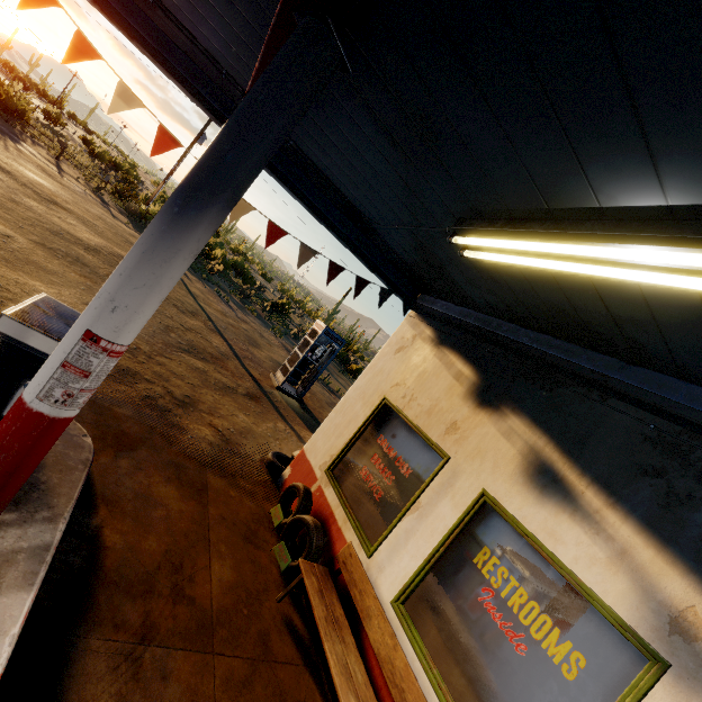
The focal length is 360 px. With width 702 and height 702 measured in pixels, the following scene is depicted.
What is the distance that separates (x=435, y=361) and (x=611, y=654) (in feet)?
11.6

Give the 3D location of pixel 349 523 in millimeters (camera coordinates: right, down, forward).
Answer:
(-23, 2345, 4860)

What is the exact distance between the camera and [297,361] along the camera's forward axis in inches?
481

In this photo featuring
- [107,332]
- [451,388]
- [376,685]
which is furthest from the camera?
[451,388]

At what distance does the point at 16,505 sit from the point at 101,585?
3.11 ft

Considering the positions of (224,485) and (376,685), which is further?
(224,485)

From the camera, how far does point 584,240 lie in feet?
6.79

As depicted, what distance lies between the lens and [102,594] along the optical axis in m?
2.95

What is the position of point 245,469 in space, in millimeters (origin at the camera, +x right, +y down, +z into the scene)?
(-1857, 2098, 6341)

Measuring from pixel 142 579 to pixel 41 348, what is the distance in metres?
2.33

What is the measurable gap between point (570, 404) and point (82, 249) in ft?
41.7

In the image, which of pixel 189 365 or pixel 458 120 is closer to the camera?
pixel 458 120

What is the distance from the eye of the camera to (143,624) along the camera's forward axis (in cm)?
296

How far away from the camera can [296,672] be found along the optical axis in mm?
3519

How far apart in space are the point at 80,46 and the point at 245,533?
5.86m

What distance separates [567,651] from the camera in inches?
106

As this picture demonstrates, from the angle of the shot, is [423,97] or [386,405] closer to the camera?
[423,97]

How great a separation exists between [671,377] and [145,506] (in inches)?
209

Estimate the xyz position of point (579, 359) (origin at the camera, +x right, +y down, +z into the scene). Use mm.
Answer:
(2296, 86, 3601)

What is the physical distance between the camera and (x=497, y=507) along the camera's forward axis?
3.58 m

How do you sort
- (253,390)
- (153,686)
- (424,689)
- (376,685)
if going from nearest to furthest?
1. (153,686)
2. (424,689)
3. (376,685)
4. (253,390)

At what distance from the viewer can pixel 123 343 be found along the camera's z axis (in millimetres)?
2014

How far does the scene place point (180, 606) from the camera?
3302mm
